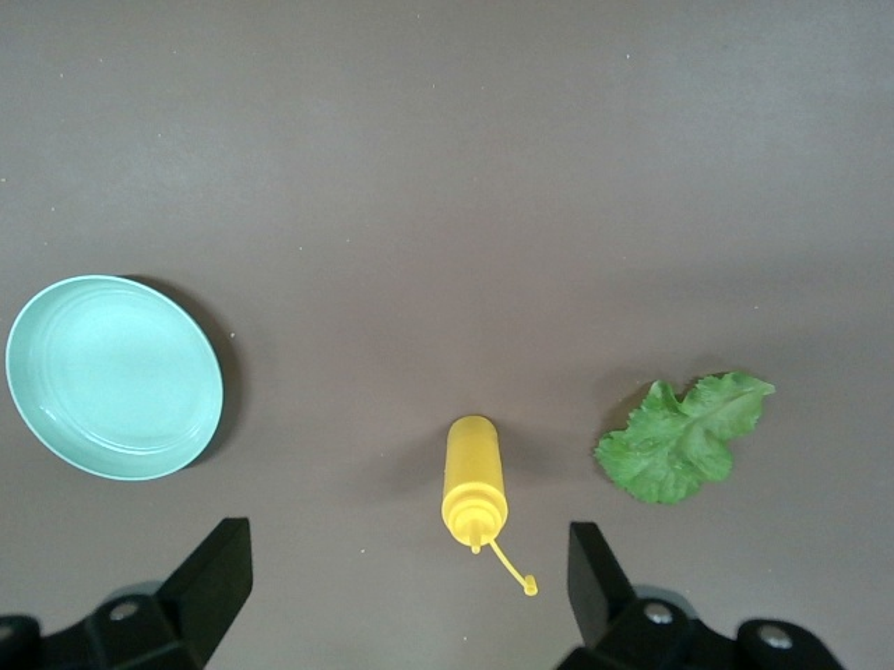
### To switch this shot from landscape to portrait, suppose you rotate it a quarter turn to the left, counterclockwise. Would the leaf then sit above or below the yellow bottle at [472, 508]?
Above

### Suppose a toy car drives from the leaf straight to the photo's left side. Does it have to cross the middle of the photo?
Yes

